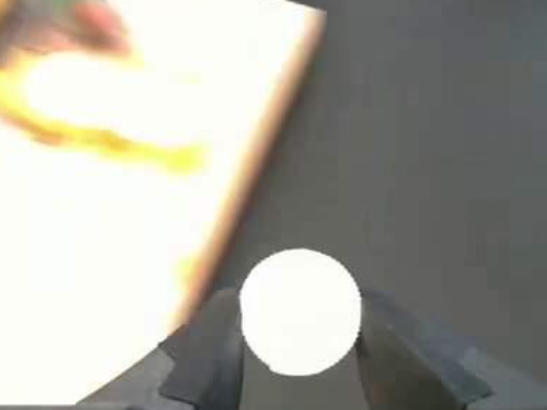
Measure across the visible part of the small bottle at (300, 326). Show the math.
True size ~ 2.6 cm
Edges: (300, 249), (300, 376)
Apparent size = 376 - 249 = 127 px
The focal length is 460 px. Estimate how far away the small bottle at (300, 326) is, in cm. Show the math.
Depth = focal length * true size / apparent size = 460 * 2.6 / 127 = 9.4 cm
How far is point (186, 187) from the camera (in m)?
0.332
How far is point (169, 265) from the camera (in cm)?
31.5
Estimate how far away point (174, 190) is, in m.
0.332
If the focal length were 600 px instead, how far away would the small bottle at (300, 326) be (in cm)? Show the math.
Depth = focal length * true size / apparent size = 600 * 2.6 / 127 = 12.3 cm
